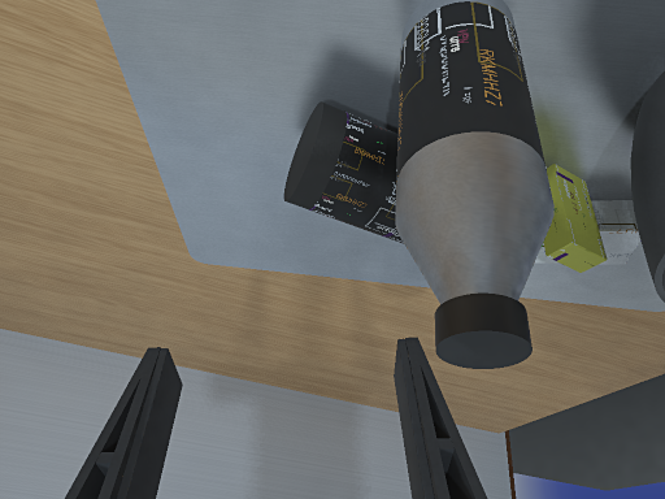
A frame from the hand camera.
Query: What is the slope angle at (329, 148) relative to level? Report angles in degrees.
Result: 56
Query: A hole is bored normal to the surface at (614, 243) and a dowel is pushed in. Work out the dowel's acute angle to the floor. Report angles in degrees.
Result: 90
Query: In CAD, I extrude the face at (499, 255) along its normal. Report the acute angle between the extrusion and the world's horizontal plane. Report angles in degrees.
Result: 25
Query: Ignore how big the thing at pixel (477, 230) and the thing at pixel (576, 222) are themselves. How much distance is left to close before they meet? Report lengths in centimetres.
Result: 8.5
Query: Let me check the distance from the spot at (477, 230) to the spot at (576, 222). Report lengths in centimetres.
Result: 17.0
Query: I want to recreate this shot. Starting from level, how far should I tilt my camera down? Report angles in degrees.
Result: 35
